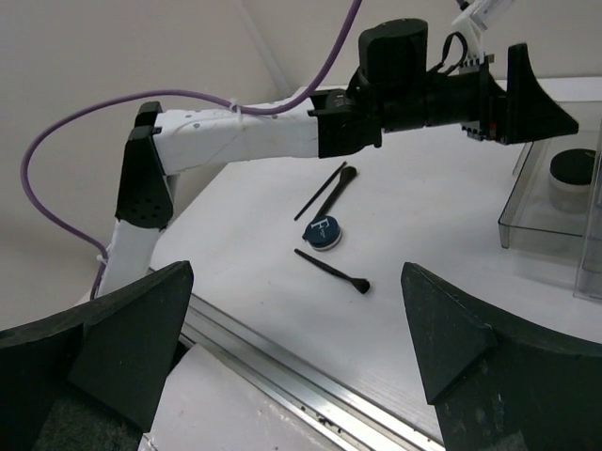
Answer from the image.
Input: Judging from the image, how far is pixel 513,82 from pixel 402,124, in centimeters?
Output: 11.8 cm
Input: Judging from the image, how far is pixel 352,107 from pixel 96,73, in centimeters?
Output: 65.5 cm
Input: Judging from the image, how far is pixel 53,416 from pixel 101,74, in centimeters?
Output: 89.6 cm
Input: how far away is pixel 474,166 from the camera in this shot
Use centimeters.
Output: 64.5 cm
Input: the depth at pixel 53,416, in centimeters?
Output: 7.1 cm
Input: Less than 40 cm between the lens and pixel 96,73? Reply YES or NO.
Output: NO
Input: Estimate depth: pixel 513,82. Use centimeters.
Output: 37.1 cm
